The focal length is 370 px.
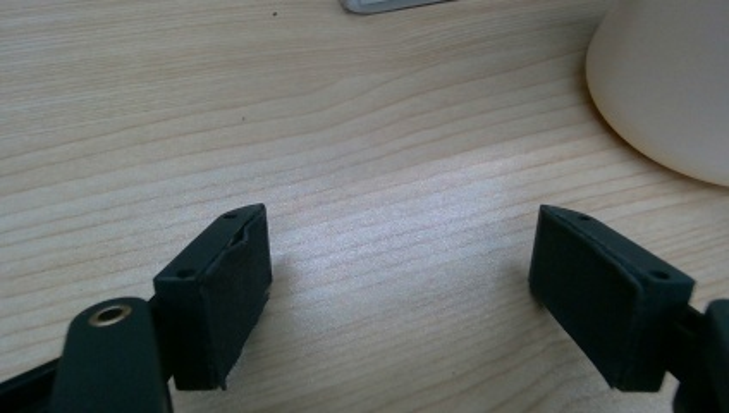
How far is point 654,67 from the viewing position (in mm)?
110

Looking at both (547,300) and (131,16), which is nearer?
(547,300)

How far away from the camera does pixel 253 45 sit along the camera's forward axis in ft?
0.496

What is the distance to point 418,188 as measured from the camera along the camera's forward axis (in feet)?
0.389

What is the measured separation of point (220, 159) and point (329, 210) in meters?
0.042

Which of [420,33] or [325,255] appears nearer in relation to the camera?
[325,255]

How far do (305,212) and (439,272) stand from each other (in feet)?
0.143

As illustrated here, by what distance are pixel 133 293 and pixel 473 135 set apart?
11.6cm

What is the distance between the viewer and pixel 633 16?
11.4 cm

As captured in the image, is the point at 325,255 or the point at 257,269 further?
the point at 325,255

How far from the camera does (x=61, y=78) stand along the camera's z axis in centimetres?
14.2

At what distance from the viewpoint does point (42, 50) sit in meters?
0.150

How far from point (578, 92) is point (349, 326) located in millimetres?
120

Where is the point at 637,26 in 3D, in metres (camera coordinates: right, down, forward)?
(0.083, -0.055, 0.113)

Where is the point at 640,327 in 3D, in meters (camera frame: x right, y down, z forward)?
(0.046, 0.020, 0.061)

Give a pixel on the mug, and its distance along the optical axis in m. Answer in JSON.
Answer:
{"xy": [671, 85], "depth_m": 0.108}

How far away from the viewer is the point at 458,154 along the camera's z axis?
0.125 meters

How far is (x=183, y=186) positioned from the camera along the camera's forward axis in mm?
119
